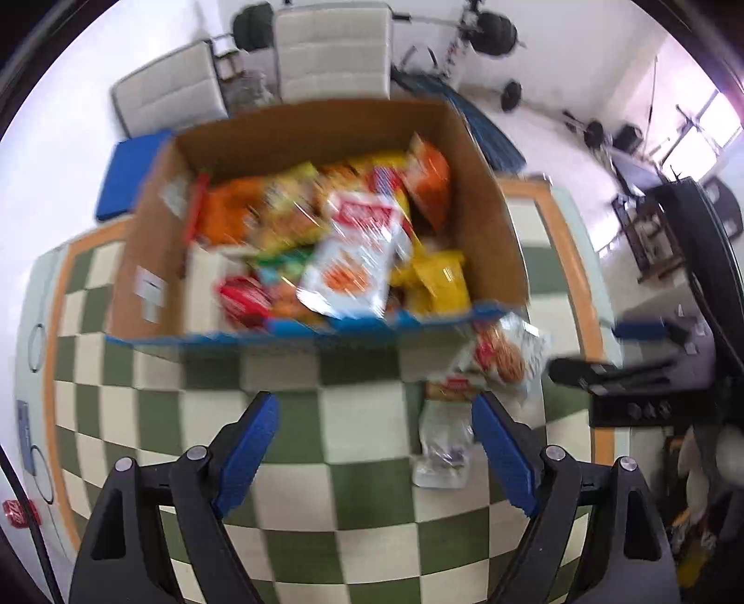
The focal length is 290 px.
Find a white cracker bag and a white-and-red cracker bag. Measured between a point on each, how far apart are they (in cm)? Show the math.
White cracker bag: pixel (502, 357), depth: about 25.0 cm
White-and-red cracker bag: pixel (353, 259), depth: about 23.9 cm
Gap in the image plane: about 16.5 cm
Depth gap = 25.0 - 23.9 = 1.1 cm
Total distance = sqrt(gap in the image plane^2 + depth gap^2) = sqrt(16.5^2 + 1.1^2) = 16.5 cm
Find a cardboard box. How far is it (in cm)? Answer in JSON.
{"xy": [483, 218], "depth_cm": 22.3}
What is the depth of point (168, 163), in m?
0.227
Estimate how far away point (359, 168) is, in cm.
29.0
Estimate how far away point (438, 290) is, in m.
0.229
